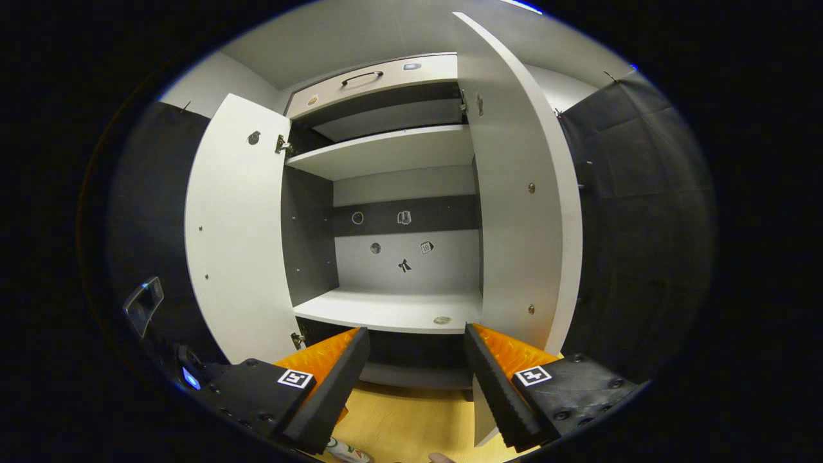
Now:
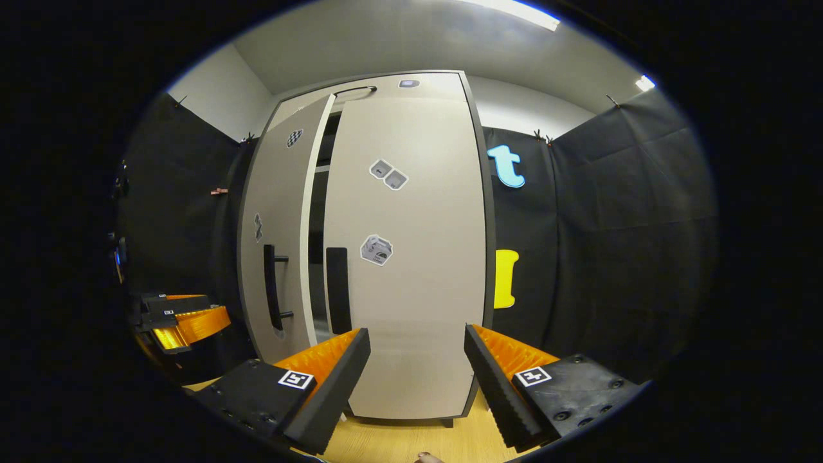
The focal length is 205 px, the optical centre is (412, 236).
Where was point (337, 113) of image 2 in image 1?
[348, 98]
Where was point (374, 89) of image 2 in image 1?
[380, 73]
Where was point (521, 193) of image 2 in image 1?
hidden
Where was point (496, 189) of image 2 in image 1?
hidden
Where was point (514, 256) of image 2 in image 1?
hidden
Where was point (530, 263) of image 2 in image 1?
hidden
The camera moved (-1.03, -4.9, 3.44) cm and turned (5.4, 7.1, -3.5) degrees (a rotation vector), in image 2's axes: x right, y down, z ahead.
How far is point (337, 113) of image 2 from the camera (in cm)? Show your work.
In image 1: (348, 98)
Lens distortion: too large to triangulate
Estimated depth ≈ 36.3 cm
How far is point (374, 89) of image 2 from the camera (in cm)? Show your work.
In image 1: (380, 73)
Lens distortion: too large to triangulate
Estimated depth ≈ 34.6 cm
